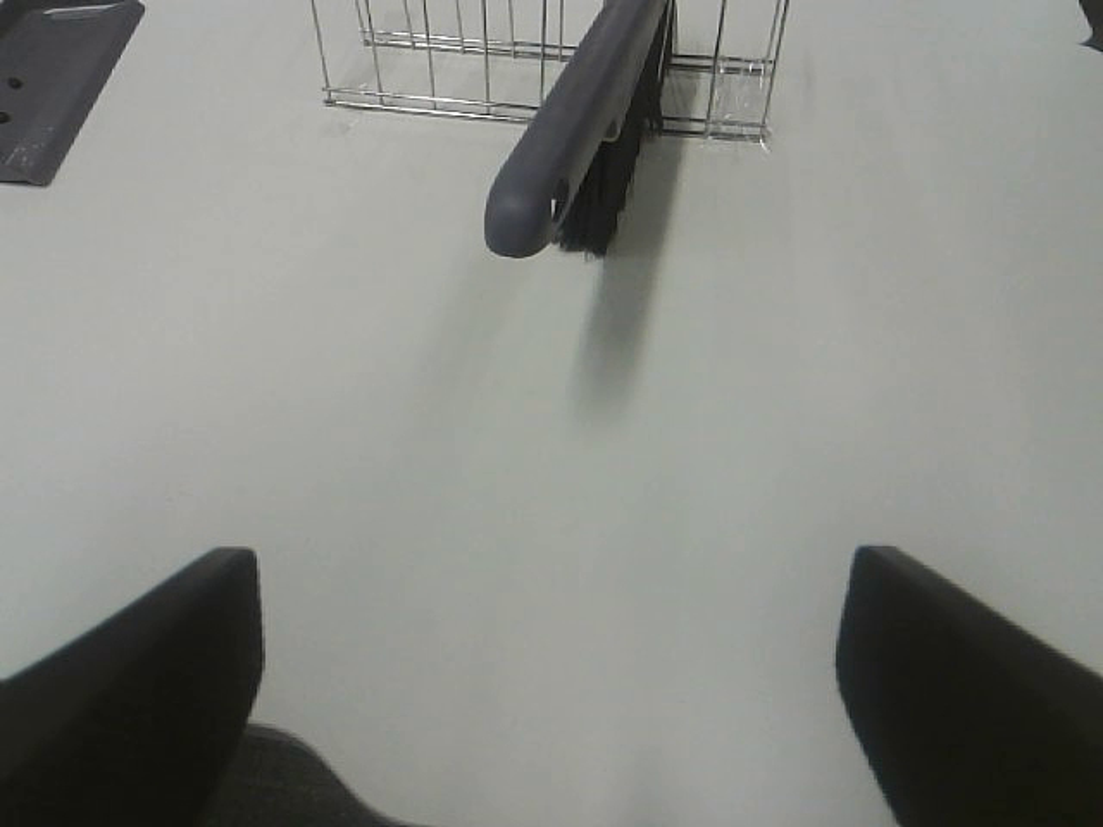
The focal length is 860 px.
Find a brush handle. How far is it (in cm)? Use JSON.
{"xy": [542, 173], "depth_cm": 33.3}
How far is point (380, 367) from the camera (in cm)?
44.0
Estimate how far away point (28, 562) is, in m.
0.370
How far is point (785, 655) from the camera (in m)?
0.347
